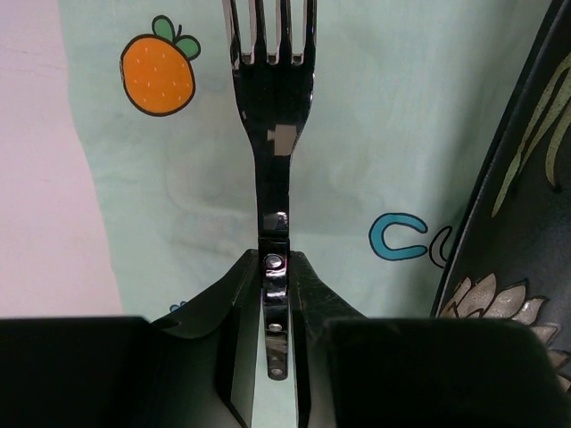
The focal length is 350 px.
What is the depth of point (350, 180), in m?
0.147
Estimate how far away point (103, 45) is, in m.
0.153
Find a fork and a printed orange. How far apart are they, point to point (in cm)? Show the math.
Fork: at (272, 82), depth ≈ 9.9 cm
Printed orange: at (157, 75), depth ≈ 15.1 cm
Offset in the image plane ≈ 5.8 cm
Depth offset = 15.1 − 9.9 = 5.2 cm
Straight-line distance = √(offset in the image plane² + depth offset²) = √(5.8² + 5.2²) = 7.8 cm
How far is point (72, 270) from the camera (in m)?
0.222
